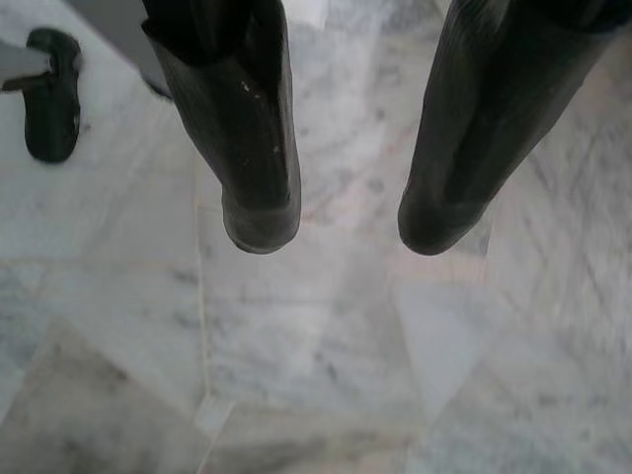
<question>Report the depth value at point x=309, y=21. No need to be exact.</question>
<answer>roughly 24 in</answer>
<question>Find the distance between point x=200, y=380 and the camera. No need to be exact.</question>
<answer>roughly 25 in</answer>
<question>Give the depth of point x=72, y=306 relative to the camera. No need to be exact.</question>
<answer>roughly 24 in</answer>
<question>How far away does point x=22, y=105 sit from the point where this was shot? No need to be exact.</question>
<answer>roughly 22 in</answer>
<question>Does point x=524, y=309 lie beyond 10 in of the camera? True or false?</question>
<answer>true</answer>
<question>Does the gap between the lens and point x=178, y=273 exceed 60 in? True or false?</question>
<answer>false</answer>
